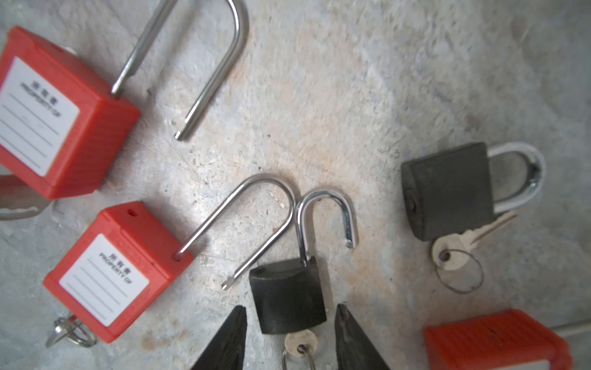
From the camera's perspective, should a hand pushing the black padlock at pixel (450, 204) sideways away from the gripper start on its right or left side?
Left
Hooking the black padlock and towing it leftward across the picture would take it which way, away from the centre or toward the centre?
Toward the centre
